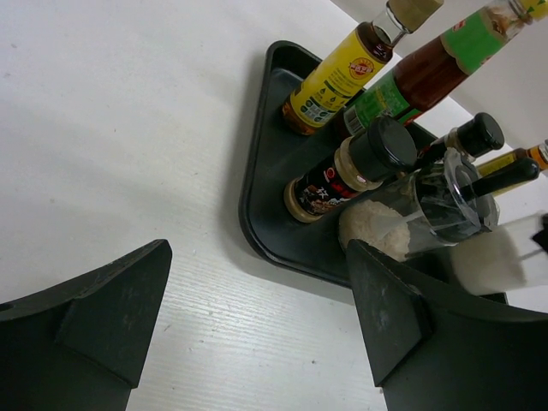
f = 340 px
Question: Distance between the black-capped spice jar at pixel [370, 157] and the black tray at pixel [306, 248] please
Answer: 99 mm.

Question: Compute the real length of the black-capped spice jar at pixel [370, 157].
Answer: 107 mm.

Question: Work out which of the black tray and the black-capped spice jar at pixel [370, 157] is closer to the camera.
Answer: The black-capped spice jar.

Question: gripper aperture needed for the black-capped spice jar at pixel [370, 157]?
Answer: 34 mm.

